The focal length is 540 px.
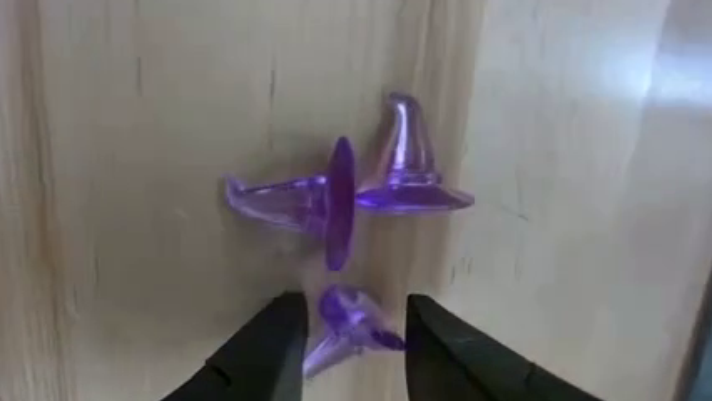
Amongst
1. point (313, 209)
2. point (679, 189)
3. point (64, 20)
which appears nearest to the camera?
point (64, 20)

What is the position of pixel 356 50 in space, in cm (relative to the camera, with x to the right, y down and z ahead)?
(0.0, -2.6, 9.7)

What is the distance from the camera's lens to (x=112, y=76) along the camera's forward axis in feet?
0.274

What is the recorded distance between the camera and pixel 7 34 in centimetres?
7.7

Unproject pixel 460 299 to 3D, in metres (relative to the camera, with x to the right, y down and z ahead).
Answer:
(0.022, 0.021, 0.118)

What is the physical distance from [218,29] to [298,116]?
1.9 cm

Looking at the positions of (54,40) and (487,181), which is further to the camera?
(487,181)

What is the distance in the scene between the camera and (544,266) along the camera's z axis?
12.5 cm

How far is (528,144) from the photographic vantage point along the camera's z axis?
0.115 metres

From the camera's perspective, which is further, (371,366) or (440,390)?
(371,366)

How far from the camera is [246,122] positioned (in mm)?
93

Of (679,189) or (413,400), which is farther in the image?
(679,189)

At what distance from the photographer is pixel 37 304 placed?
87 mm

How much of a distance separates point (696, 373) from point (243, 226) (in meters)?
0.128

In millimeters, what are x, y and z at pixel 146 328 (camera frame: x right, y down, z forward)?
(-38, 23, 94)

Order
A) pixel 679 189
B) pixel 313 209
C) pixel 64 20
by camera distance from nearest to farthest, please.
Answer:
pixel 64 20, pixel 313 209, pixel 679 189

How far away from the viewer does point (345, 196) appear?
3.93 inches

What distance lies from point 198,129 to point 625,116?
0.090 m

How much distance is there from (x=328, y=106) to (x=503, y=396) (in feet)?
0.184

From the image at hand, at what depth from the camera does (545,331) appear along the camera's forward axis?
0.425 feet

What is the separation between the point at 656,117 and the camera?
0.126 metres

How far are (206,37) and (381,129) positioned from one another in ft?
0.115
